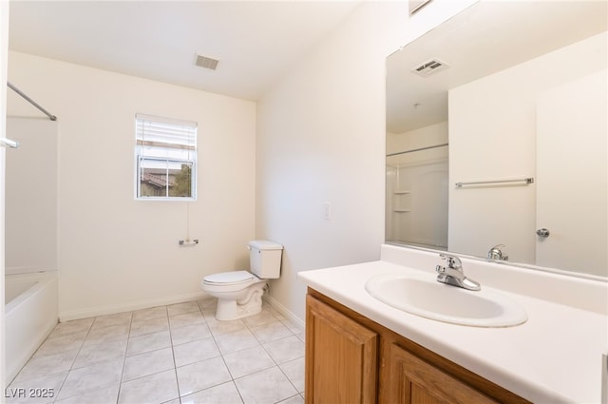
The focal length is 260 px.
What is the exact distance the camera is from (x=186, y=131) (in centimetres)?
283

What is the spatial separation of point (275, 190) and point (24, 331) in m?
2.08

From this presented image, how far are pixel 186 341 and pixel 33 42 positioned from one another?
8.58ft

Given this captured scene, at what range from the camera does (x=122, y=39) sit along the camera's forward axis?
196 centimetres

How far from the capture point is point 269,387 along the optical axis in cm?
151

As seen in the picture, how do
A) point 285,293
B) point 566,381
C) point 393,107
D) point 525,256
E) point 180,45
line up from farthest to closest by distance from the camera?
point 285,293 → point 180,45 → point 393,107 → point 525,256 → point 566,381

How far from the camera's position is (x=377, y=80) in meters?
1.50

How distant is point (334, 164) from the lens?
1.82 m

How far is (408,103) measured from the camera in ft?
4.58

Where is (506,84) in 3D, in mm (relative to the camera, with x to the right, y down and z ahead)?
(794, -461, 1006)

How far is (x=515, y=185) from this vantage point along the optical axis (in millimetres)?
970

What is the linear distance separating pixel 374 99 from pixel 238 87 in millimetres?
1800

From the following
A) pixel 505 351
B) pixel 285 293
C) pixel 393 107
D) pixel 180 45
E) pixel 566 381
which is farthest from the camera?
pixel 285 293

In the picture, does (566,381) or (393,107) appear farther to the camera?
(393,107)

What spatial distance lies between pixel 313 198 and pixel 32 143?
2.44 meters

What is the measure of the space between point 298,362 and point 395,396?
1.21 metres

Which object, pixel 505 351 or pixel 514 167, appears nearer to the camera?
pixel 505 351

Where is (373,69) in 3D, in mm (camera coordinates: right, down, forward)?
(414, -783, 1523)

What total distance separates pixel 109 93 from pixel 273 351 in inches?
108

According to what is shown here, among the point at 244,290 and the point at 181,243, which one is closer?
the point at 244,290

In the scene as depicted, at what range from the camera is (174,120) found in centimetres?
275

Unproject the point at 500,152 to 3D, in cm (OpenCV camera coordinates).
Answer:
(78, -20, 102)

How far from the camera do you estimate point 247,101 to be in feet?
10.3
